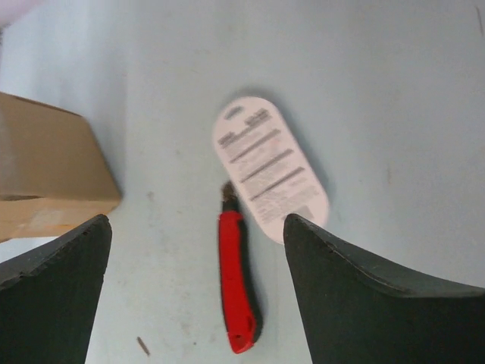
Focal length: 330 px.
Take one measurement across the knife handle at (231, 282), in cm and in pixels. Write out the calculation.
True size ≈ 3.5 cm
Endpoints: (220, 284), (251, 279)
Size in pixels = √((251 - 220)² + (284 - 279)²) = 31 px
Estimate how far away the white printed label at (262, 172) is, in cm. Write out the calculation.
True size ≈ 8.2 cm
Endpoints: (235, 188), (300, 151)
Size in pixels = √((300 - 235)² + (188 - 151)²) = 75 px
Depth = focal length · true size / size in pixels = 330 · 8.2 / 75 = 36.1 cm
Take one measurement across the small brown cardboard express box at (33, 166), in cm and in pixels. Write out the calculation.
True size ≈ 19.5 cm
Endpoints: (22, 98), (45, 236)
Size in pixels = √((45 - 22)² + (236 - 98)²) = 140 px
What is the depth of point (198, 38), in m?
0.431
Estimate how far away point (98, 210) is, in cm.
45.4
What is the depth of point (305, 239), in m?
0.120
